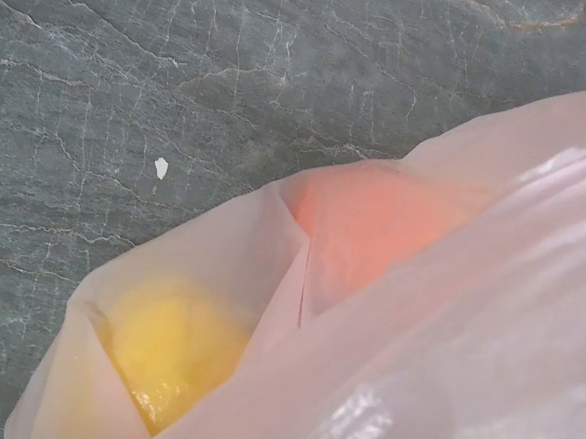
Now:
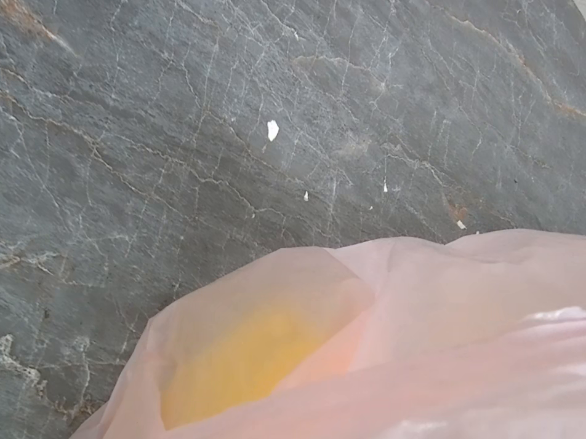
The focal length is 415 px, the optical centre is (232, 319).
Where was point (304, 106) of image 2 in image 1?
[193, 131]
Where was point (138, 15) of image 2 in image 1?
[5, 102]
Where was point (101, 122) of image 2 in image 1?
out of view
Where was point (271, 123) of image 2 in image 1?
[159, 161]
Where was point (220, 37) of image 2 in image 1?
[91, 94]
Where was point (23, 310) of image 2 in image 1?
out of view
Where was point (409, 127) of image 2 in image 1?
[321, 114]
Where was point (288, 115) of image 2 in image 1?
[176, 147]
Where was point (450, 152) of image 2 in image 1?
[378, 124]
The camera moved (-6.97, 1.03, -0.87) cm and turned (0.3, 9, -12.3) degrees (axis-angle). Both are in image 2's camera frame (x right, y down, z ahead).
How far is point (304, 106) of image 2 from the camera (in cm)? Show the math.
Match in image 1: (193, 131)
Lens distortion: small, but non-square pixels can throw off triangulation
Estimated depth ≈ 21.3 cm
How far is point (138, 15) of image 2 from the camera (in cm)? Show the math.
Match in image 1: (5, 102)
Lens distortion: small, but non-square pixels can throw off triangulation
Estimated depth ≈ 18.3 cm
